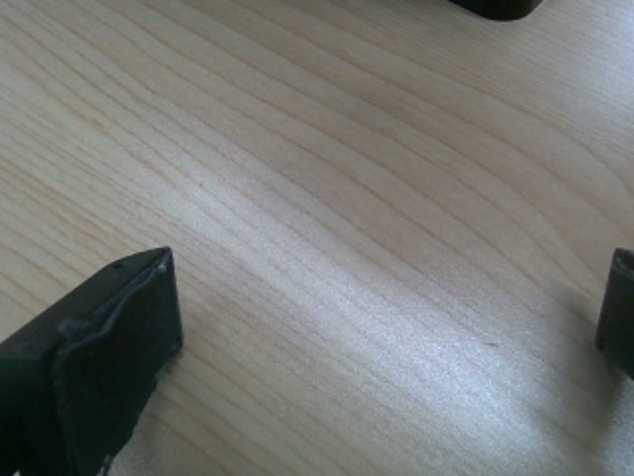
Who's closer to the camera, pixel <351, 252> or pixel <30, 145>?
A. pixel <30, 145>
B. pixel <351, 252>
B
Who's closer to the camera, pixel <401, 310> or pixel <157, 334>?
A. pixel <157, 334>
B. pixel <401, 310>
A
Who's closer to the camera, pixel <565, 223> or pixel <395, 34>?
A. pixel <395, 34>
B. pixel <565, 223>
B
Less than 3 inches between the lens and pixel <290, 159>?
A. Yes
B. No
B
Estimate the distance that separates pixel <401, 310> and pixel <290, 159>.
A. 0.4 inches
B. 0.2 inches
C. 0.9 inches
D. 2.1 inches
D
